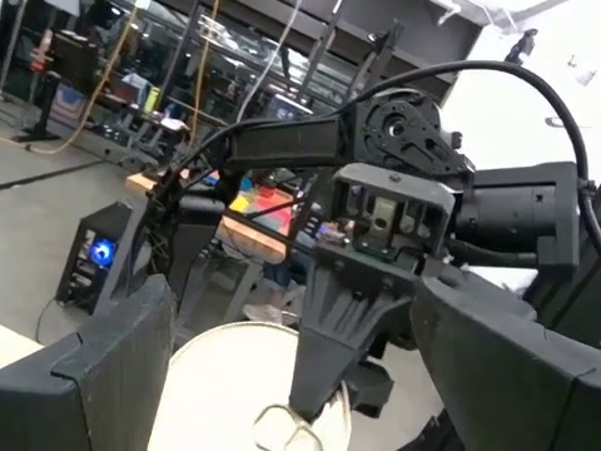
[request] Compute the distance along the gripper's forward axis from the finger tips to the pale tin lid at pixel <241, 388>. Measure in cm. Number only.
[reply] 5.9
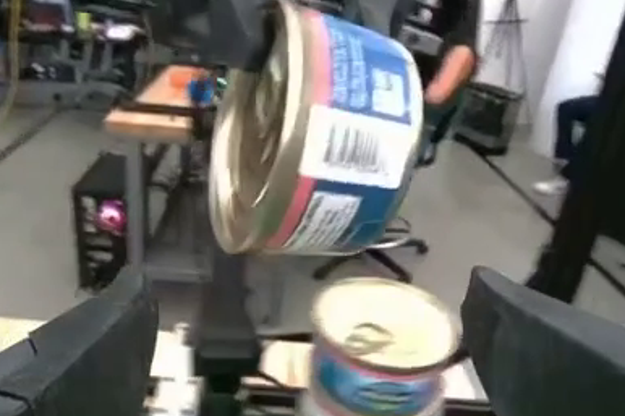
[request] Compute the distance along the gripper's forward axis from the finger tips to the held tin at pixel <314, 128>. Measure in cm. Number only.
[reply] 5.5
